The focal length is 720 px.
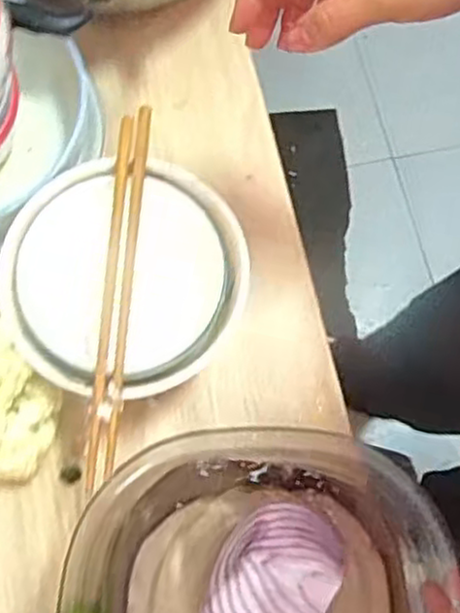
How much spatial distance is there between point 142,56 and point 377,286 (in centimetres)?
82.1

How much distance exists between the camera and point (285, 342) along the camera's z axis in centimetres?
53.0

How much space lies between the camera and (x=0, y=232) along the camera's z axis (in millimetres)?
484

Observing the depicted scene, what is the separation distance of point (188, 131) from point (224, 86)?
52 millimetres

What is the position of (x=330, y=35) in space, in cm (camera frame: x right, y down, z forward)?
(4.6, -12.5, 31.6)

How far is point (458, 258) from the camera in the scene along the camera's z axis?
133.0 cm

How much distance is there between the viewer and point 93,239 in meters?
0.500

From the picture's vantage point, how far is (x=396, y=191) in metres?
1.347

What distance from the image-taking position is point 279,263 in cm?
53.9

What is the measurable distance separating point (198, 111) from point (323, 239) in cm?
76.4

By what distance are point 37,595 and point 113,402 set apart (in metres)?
0.155

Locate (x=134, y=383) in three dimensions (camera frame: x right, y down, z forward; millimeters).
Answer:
(-57, 44, 439)

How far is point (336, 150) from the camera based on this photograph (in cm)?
134.0

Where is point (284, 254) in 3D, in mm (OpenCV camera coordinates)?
(41, -42, 541)

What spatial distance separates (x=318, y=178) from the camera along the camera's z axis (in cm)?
133.0

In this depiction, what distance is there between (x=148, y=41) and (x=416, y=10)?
320 mm

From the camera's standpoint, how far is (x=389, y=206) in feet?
4.405

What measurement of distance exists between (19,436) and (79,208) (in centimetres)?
16.1
